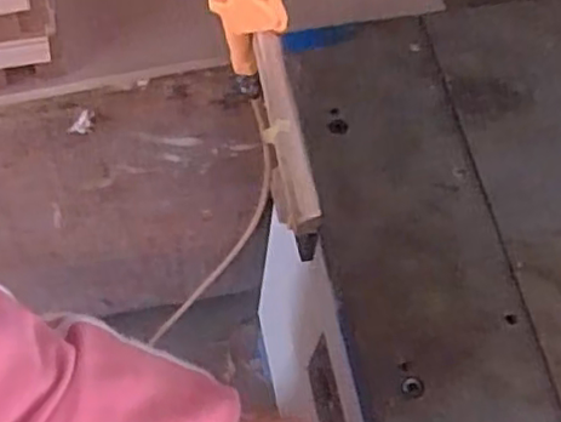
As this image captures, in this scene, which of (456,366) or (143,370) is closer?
(143,370)

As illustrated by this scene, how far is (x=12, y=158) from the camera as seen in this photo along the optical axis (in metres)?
0.75

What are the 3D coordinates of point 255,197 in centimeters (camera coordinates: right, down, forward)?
(-3.4, -1.7, 95.9)

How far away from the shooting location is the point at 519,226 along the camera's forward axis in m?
0.53

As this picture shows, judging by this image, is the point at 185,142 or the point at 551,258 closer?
the point at 551,258

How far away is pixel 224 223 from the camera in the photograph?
1.00 meters

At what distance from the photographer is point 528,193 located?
546 mm

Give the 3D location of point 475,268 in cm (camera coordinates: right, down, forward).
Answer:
(12.9, 3.9, 51.5)

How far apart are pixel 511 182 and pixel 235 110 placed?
0.32 meters

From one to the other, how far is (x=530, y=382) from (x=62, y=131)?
487 millimetres

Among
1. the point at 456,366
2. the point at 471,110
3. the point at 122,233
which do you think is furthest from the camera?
the point at 122,233

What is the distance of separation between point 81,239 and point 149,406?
0.64m

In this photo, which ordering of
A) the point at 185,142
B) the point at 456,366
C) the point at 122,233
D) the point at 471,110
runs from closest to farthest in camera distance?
1. the point at 456,366
2. the point at 471,110
3. the point at 185,142
4. the point at 122,233

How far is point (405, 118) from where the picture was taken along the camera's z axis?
1.848 feet

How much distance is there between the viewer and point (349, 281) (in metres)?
0.51

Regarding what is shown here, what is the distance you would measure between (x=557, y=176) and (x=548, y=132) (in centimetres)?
3.7

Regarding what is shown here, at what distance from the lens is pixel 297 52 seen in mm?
594

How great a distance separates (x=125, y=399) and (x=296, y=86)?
320 mm

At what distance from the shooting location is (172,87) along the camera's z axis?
0.72 metres

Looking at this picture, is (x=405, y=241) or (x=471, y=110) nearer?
(x=405, y=241)

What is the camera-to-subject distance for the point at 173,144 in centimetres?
80.8

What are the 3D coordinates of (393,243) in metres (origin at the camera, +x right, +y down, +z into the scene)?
(0.075, 0.022, 0.515)

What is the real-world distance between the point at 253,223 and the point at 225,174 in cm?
15.2
